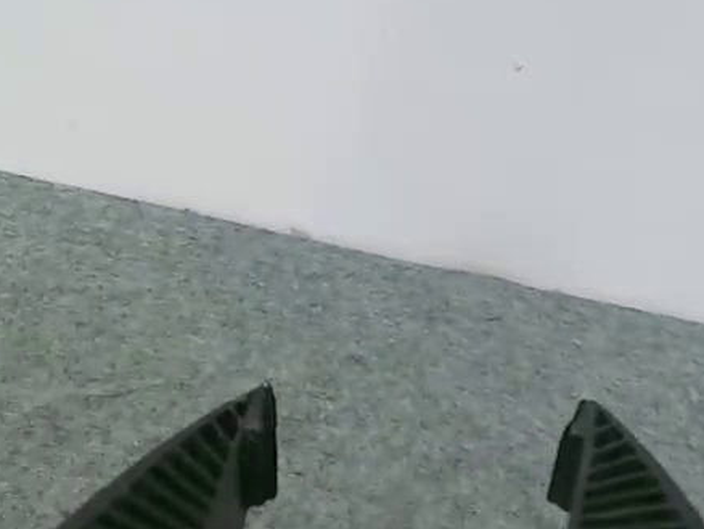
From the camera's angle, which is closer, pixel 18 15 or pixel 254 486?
pixel 254 486

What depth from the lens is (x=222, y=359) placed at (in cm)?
32.8

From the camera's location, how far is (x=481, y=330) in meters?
0.38

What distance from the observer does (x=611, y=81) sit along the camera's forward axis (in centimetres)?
33.7

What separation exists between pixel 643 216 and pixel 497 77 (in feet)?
0.35

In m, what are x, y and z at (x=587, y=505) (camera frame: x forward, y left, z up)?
(0.089, -0.029, -0.029)

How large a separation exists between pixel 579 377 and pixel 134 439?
0.700ft

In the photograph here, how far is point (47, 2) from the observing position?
35.1cm

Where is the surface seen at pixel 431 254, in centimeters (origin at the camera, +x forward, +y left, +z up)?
(40.7, -4.5, 0.5)

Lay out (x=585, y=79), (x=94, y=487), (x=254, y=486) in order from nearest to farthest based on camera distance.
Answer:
(x=254, y=486)
(x=94, y=487)
(x=585, y=79)

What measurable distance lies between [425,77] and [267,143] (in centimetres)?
9.0

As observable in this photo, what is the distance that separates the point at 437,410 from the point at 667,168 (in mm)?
165

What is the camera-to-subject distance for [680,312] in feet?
1.34

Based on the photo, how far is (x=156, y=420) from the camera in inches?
11.65

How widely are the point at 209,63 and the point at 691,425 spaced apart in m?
0.29

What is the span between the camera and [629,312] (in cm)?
40.9

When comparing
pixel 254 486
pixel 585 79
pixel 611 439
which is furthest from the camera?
pixel 585 79

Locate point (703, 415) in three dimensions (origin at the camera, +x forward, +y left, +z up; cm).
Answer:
(35.7, -17.1, -7.3)

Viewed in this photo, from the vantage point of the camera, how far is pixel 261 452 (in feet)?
0.42

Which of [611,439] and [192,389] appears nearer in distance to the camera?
[611,439]

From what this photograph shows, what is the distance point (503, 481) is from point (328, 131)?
189 millimetres

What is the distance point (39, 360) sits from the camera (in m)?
0.31
